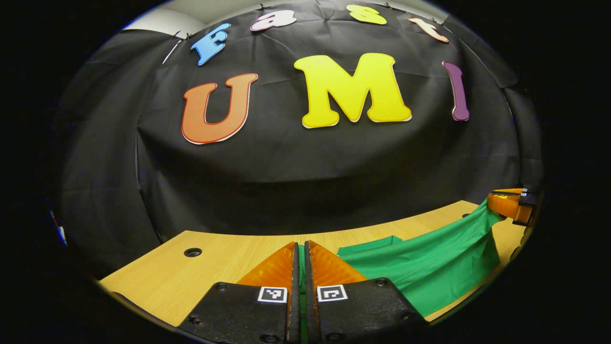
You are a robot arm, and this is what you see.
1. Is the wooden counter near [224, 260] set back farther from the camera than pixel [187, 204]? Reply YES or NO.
NO
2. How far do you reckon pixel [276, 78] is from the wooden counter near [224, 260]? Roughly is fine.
about 586 mm
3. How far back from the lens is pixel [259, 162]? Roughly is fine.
about 393 mm
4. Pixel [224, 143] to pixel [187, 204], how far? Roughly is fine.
about 278 mm
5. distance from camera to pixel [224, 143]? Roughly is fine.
about 391 mm
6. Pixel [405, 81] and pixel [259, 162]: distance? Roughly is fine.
about 539 mm
